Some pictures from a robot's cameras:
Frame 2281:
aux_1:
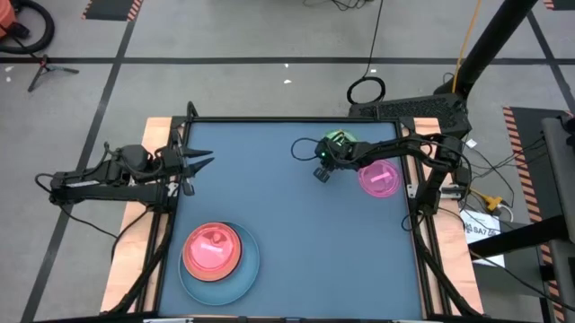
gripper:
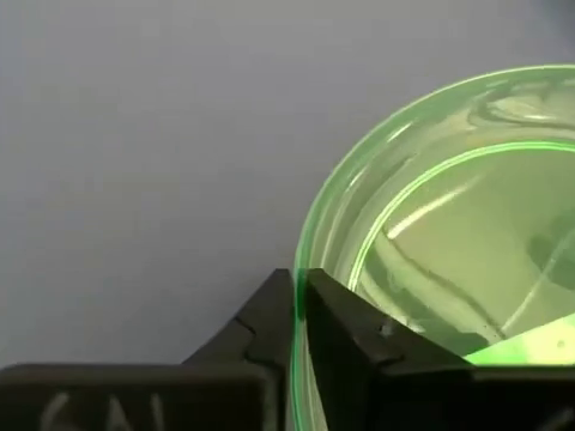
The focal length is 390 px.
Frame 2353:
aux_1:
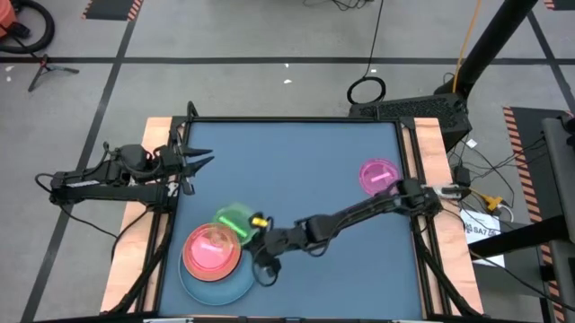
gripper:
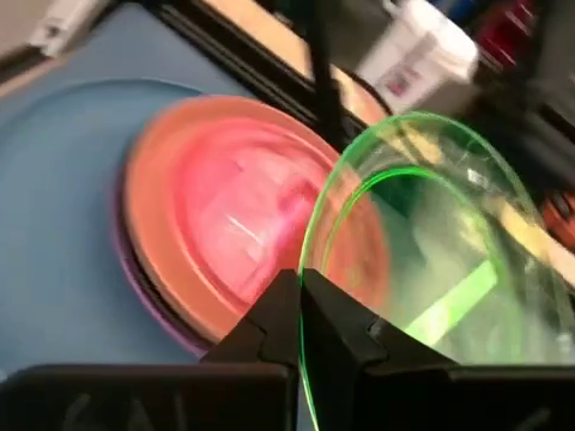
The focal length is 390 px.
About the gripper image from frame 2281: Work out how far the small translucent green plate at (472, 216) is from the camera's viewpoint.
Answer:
About 124 mm
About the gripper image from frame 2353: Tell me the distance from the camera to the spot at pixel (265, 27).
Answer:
About 439 mm
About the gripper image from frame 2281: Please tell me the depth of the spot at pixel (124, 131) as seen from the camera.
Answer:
About 92 mm
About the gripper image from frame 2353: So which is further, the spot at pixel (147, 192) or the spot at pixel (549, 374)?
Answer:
The spot at pixel (147, 192)
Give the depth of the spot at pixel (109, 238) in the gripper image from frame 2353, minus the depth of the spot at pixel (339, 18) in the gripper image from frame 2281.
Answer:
96 mm
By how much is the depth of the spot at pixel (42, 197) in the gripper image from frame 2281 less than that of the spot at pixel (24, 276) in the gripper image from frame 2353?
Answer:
92 mm
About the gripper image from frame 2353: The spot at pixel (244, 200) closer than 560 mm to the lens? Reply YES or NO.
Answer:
YES
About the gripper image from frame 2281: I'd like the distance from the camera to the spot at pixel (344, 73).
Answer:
About 113 mm
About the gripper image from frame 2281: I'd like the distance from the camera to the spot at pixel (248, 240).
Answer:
About 97 mm
